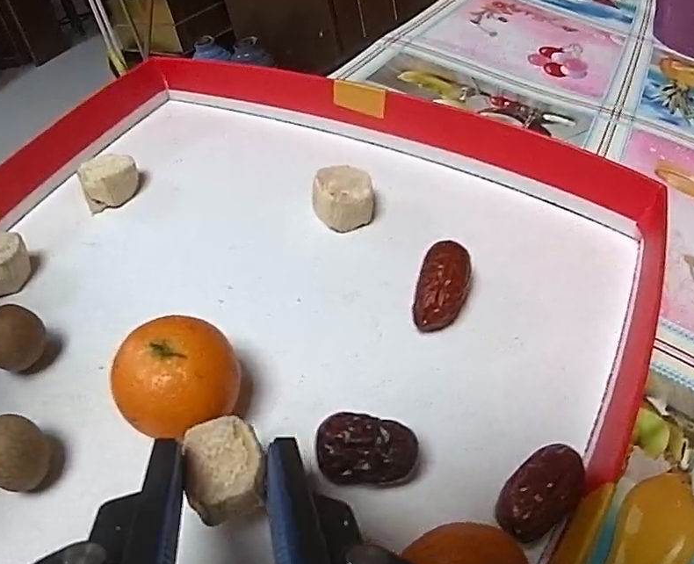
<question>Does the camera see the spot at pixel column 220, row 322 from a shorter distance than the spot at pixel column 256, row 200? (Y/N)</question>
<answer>Y</answer>
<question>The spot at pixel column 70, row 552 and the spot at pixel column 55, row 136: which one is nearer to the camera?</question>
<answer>the spot at pixel column 70, row 552</answer>
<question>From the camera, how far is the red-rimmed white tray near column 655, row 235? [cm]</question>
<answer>16.8 cm</answer>
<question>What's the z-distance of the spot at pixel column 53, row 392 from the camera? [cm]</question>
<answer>15.6 cm</answer>
